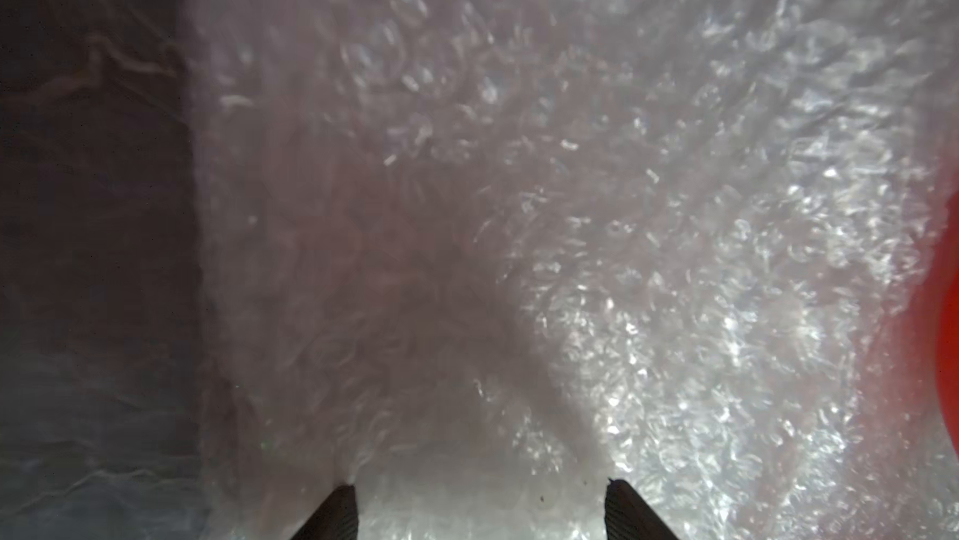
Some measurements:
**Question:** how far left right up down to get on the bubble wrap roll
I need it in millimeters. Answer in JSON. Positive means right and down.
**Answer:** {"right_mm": 22, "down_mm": -66}

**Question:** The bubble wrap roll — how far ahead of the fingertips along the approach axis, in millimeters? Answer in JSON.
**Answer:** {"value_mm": 25}

